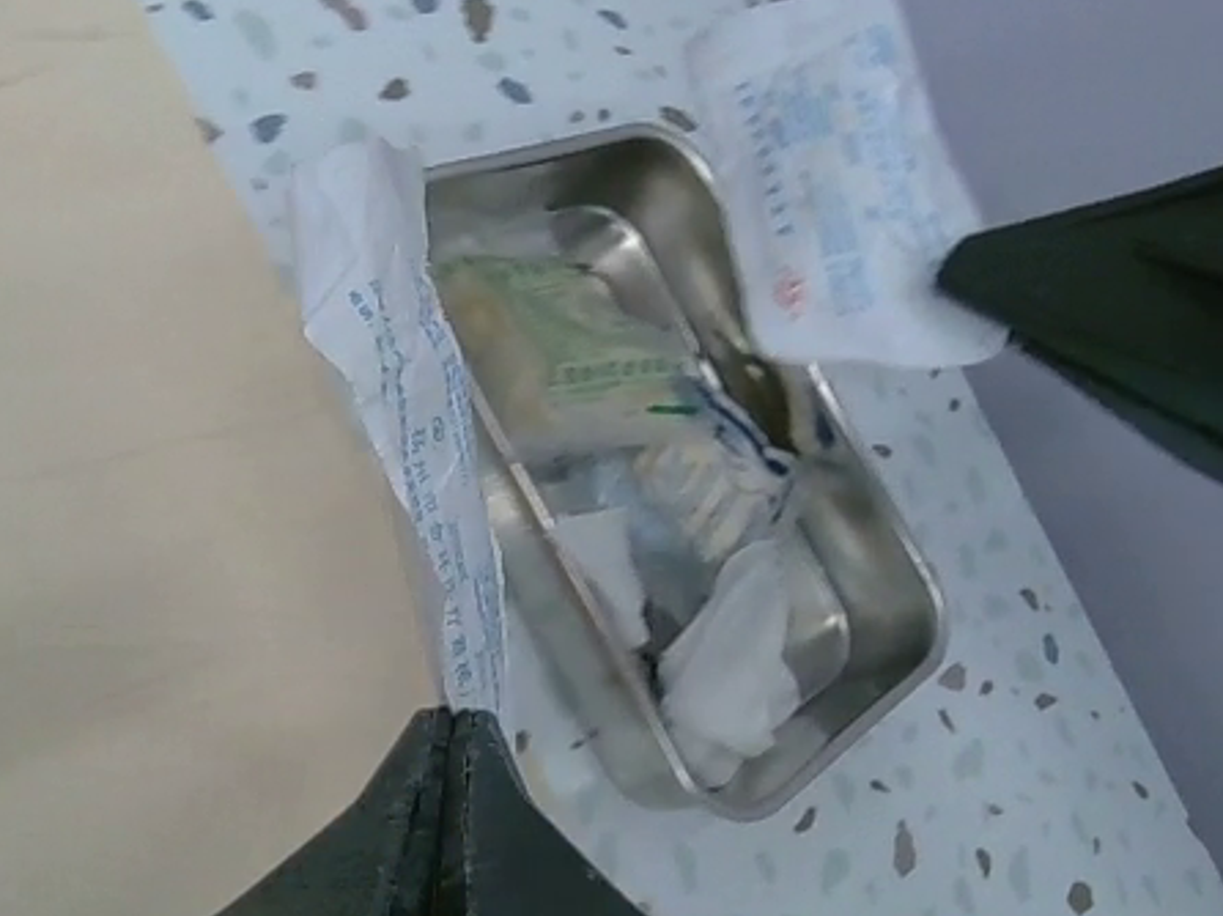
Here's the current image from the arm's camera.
(1) I need the width of the broad packet near column 829, row 171. Tell me briefly.
Solution: Looks like 49 mm.
(2) How long is it, the broad packet near column 829, row 171? Answer in a sentence.
Solution: That's around 87 mm.
(3) Tell me how far into the scene the broad packet near column 829, row 171 sits, measured from the camera. Answer in a sentence.
Solution: It's 232 mm away.
(4) In this picture, how far from the camera is the long packet near column 404, row 404? Tell me briefly.
Solution: Depth: 131 mm.
